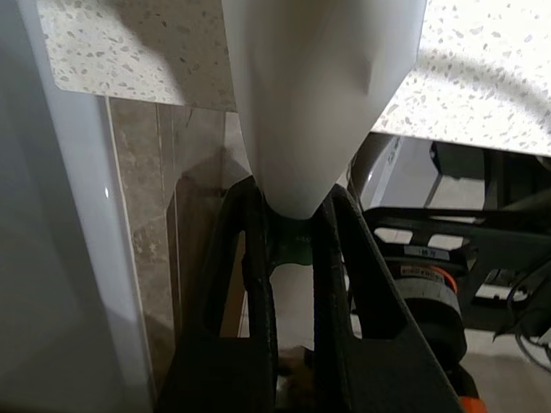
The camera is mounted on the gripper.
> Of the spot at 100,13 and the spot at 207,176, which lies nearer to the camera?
The spot at 100,13
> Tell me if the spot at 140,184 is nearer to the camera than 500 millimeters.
Nope
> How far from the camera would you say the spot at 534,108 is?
252 millimeters
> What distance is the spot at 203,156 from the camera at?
1000 millimeters
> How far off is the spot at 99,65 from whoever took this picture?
253 millimeters
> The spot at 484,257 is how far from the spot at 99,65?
360 millimeters
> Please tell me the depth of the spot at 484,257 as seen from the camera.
438 millimeters
